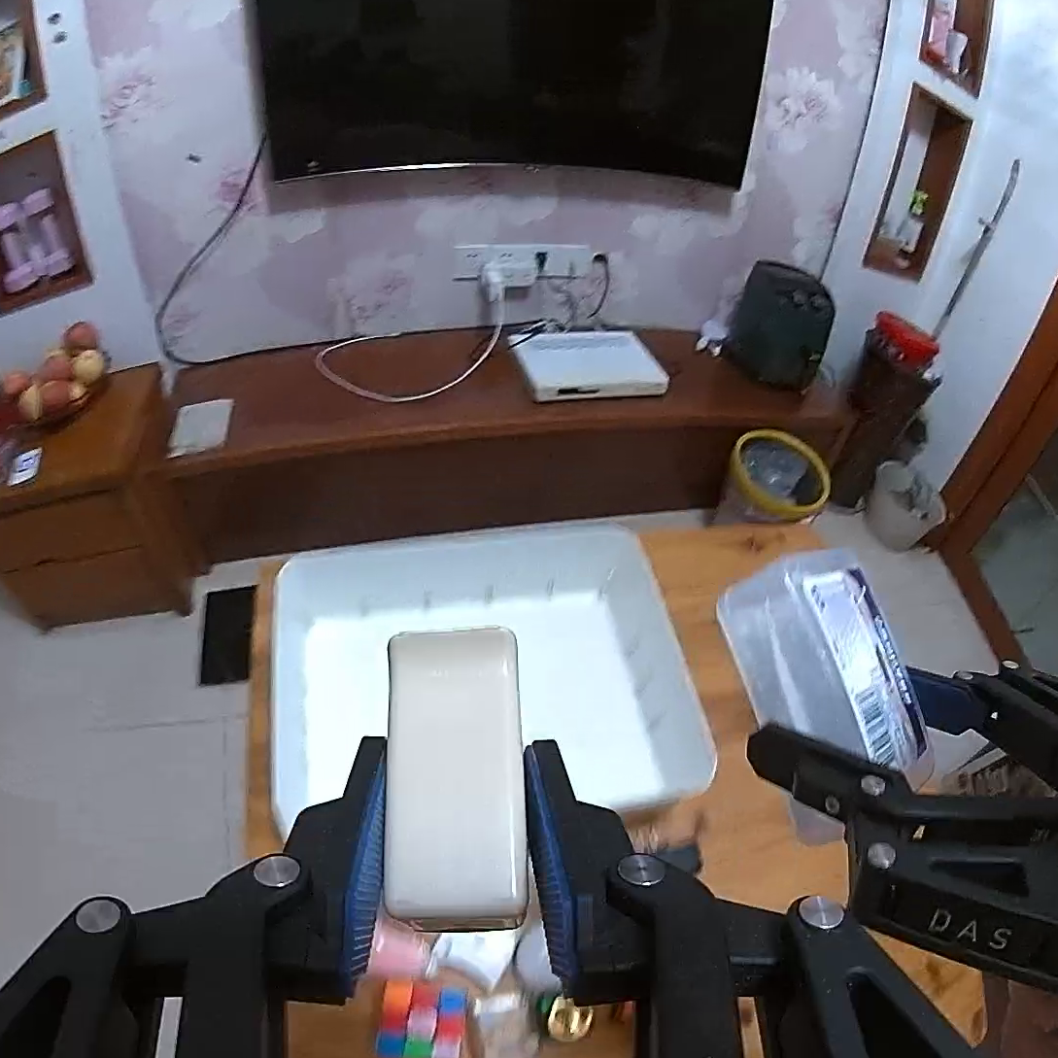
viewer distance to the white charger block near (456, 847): 9.4 cm
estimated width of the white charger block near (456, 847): 2.4 cm
